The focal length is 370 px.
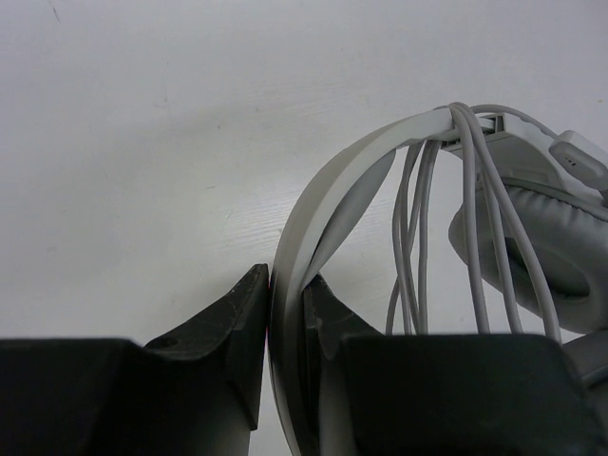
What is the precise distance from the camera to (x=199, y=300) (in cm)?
34.3

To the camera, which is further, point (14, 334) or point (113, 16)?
point (113, 16)

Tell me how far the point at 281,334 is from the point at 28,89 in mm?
370

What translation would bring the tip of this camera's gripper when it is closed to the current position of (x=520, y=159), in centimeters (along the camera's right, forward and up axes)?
(10.3, 1.9, 5.0)

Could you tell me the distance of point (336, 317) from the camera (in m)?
0.090

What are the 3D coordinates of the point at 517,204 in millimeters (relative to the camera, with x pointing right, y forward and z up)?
(99, 173, 13)

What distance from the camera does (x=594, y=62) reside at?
1.645 ft

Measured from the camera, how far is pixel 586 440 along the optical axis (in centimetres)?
2.8

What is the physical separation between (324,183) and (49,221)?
0.991ft

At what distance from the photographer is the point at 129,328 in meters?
0.326

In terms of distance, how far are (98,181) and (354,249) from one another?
253 mm

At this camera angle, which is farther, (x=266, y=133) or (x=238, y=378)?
(x=266, y=133)

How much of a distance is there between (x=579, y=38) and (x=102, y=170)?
0.621m

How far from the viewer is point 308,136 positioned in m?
0.392

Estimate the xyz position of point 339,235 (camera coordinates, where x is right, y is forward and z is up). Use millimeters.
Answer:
(12, 130, -1)

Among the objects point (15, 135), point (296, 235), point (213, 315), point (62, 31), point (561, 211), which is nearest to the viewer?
point (213, 315)

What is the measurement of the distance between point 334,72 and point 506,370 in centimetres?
42.5

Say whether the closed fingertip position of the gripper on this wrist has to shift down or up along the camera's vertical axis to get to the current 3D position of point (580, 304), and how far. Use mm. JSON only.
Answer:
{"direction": "down", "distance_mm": 19}

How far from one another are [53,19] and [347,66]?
0.296 m

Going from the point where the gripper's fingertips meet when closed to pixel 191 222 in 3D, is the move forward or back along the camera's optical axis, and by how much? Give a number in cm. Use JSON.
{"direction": "forward", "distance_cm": 20.2}

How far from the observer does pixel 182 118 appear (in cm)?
36.6

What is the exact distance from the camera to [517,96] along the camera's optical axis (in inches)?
18.21

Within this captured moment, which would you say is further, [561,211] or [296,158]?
[296,158]

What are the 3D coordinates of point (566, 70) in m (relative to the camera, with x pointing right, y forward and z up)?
(0.346, 0.488, 0.216)

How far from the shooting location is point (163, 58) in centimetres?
37.1

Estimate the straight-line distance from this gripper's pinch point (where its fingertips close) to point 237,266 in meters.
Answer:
0.215

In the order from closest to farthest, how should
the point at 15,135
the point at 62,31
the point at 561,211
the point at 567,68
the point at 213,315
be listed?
the point at 213,315 < the point at 561,211 < the point at 15,135 < the point at 62,31 < the point at 567,68
